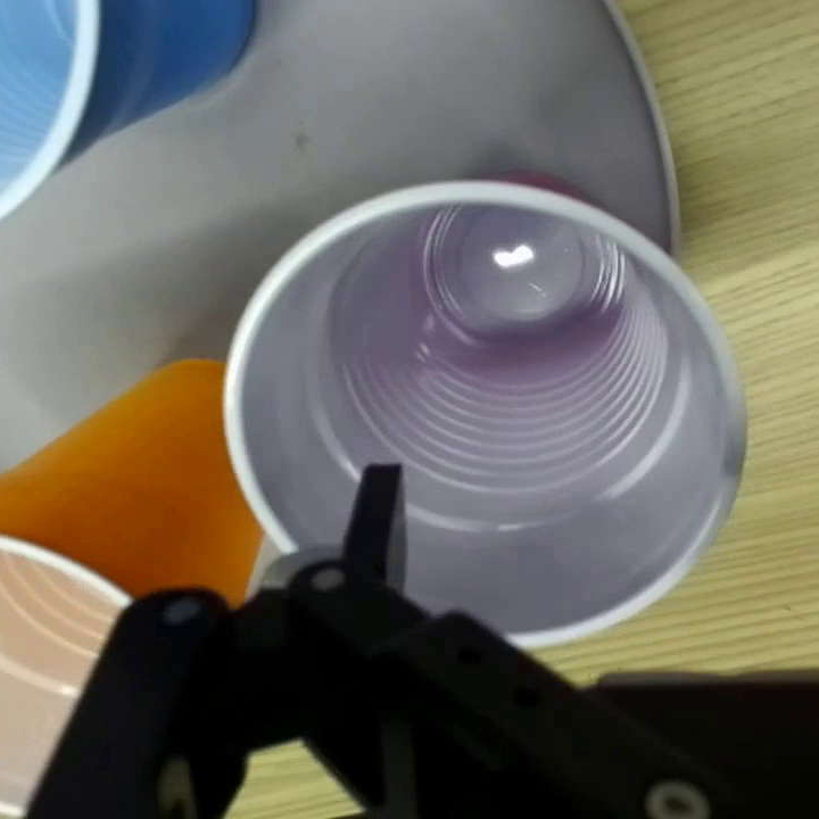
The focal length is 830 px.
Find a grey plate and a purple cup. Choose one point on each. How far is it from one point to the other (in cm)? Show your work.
Grey plate: pixel (372, 104), depth ~ 24.0 cm
Purple cup: pixel (486, 411), depth ~ 23.7 cm
Offset across the image ~ 9.5 cm
Depth offset = 24.0 - 23.7 = 0.3 cm
Total distance = sqrt(offset across the image**2 + depth offset**2) = sqrt(9.5**2 + 0.3**2) = 9.5 cm
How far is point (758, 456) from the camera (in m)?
0.280
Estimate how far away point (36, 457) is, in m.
0.212
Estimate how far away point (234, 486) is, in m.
0.236
